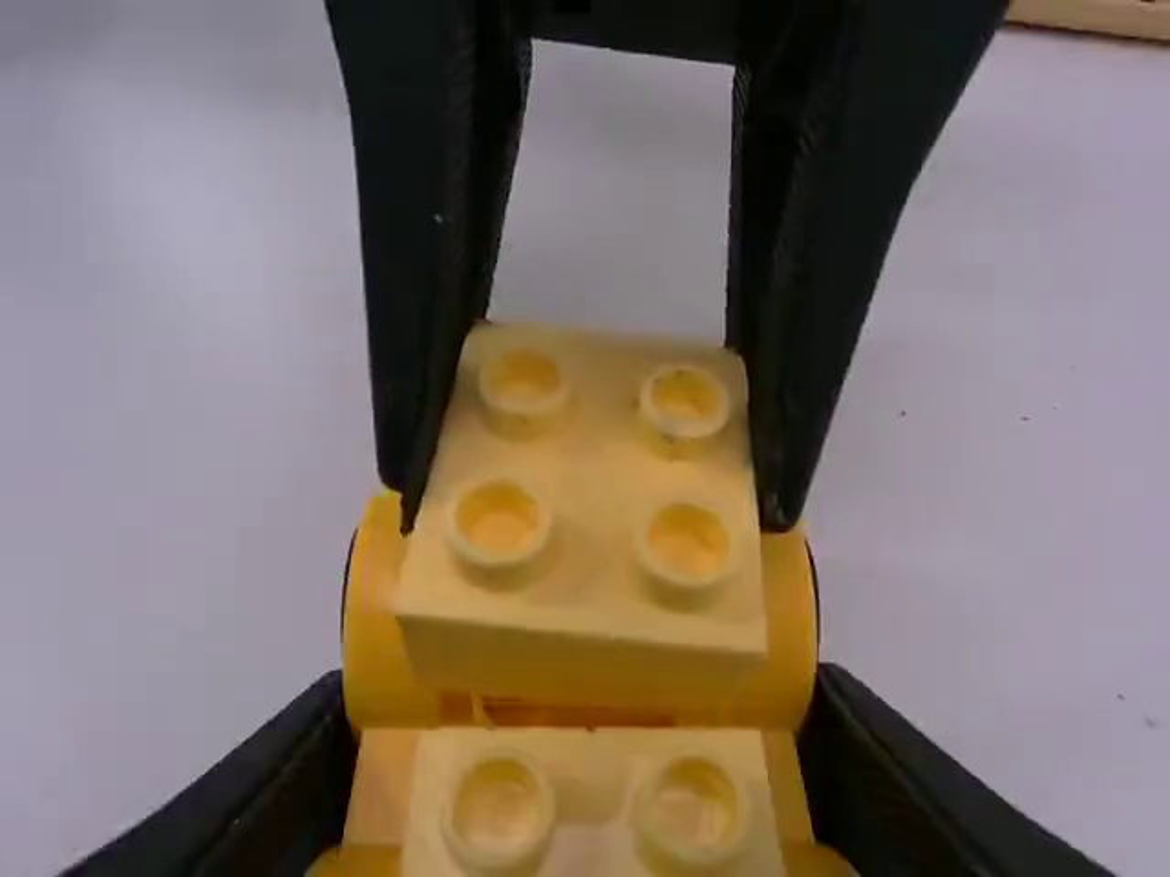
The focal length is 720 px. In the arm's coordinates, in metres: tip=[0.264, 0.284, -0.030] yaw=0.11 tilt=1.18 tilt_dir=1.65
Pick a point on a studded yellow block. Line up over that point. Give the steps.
Studded yellow block: at (582, 558)
Spot straight below the gripper: (592, 709)
Gap right in the picture: about -0.004 m
Gap up in the picture: about -0.002 m
Picture right, in the arm's axes = (cos(yaw), sin(yaw)) = (cos(0.11), sin(0.11)) = (0.994, 0.110)
Picture up, in the arm's axes = (-sin(yaw), cos(yaw)) = (-0.110, 0.994)
Move = gap right * picture right + gap up * picture up = -0.004 * (0.994, 0.110) + (-0.002) * (-0.110, 0.994) = (-0.004, -0.002) m
Target = tip + move = (0.264, 0.284) + (-0.004, -0.002) = (0.260, 0.282) m
Distance to move = sqrt((-0.004)^2 + (-0.002)^2) = 0.004 m
Lined up before moving (within 0.02 m)? 0.004 < 0.02, so yes
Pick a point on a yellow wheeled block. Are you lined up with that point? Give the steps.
Yellow wheeled block: at (388, 695)
Spot straight below the gripper: (592, 709)
Gap right in the picture: about -0.023 m
Gap up in the picture: about -0.008 m
Picture right, in the arm's axes = (cos(yaw), sin(yaw)) = (cos(0.11), sin(0.11)) = (0.994, 0.110)
Picture up, in the arm's axes = (-sin(yaw), cos(yaw)) = (-0.110, 0.994)
Move = gap right * picture right + gap up * picture up = -0.023 * (0.994, 0.110) + (-0.008) * (-0.110, 0.994) = (-0.022, -0.010) m
Target = tip + move = (0.264, 0.284) + (-0.022, -0.010) = (0.242, 0.274) m
Distance to move = sqrt((-0.022)^2 + (-0.010)^2) = 0.024 m
Lined up (within 0.02 m)? 0.024 >= 0.02, so no
